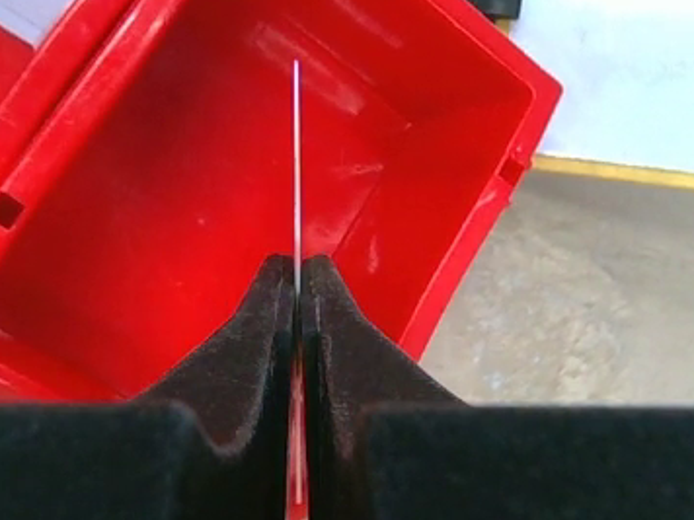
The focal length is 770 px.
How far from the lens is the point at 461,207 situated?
23.3cm

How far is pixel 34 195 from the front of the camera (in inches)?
6.85

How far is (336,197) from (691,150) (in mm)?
130

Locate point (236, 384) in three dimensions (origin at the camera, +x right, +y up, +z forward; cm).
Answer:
(-1.2, -1.4, 8.5)

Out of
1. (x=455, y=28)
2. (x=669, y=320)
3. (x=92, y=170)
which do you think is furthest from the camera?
(x=669, y=320)

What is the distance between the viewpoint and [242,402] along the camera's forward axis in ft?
0.260

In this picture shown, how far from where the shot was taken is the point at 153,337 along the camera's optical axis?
0.866 ft

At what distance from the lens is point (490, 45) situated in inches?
8.91

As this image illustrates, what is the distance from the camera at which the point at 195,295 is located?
0.882 feet

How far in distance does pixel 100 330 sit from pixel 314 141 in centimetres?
10.2

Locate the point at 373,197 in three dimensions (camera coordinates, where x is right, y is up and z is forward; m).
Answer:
(0.010, 0.024, 0.292)

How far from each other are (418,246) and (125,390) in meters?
0.111

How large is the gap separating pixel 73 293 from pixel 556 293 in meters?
0.198

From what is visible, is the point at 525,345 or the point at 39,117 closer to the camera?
the point at 39,117

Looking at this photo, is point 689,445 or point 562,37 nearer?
point 689,445

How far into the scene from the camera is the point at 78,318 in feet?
0.833

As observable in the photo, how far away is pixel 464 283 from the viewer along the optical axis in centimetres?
31.6

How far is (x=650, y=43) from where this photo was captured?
0.927 ft

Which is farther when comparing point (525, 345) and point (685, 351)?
point (685, 351)

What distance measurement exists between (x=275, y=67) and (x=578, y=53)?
0.374 feet

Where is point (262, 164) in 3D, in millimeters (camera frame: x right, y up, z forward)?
(-31, 35, 276)

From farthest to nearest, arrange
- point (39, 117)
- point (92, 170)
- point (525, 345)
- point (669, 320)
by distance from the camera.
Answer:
point (669, 320)
point (525, 345)
point (92, 170)
point (39, 117)

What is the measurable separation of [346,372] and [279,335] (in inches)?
0.61
